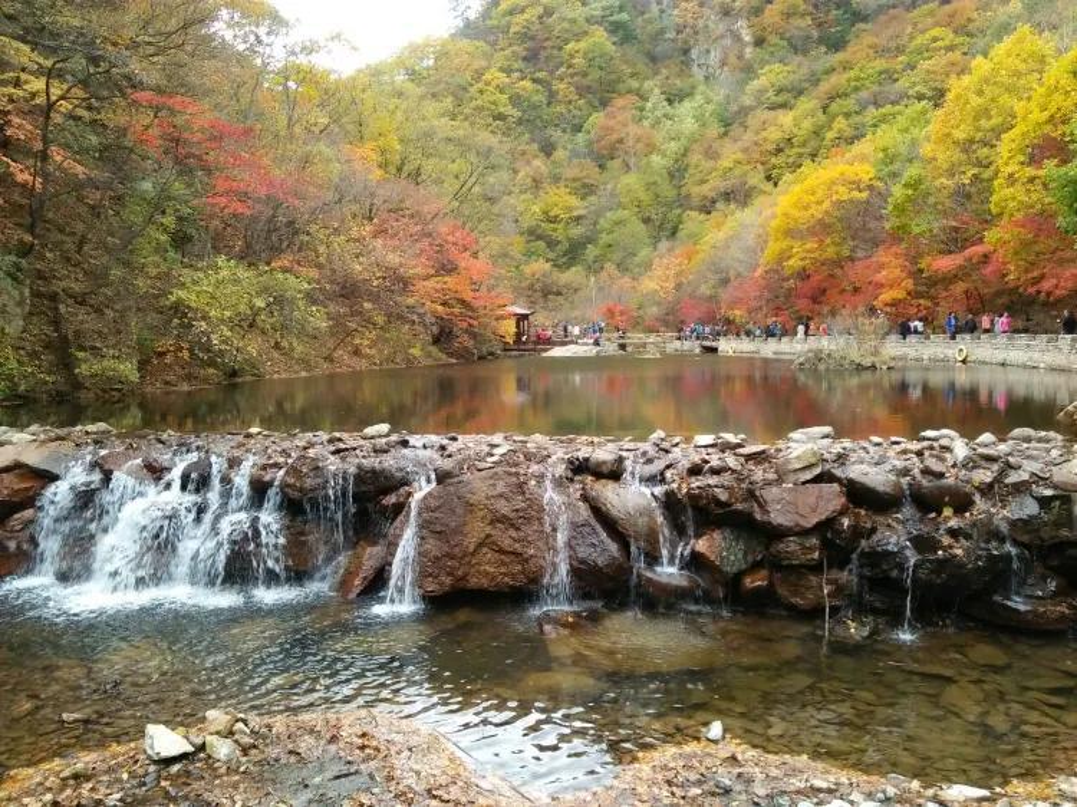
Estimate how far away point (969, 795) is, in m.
3.968
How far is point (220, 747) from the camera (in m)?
4.363
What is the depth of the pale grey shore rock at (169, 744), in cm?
434.4
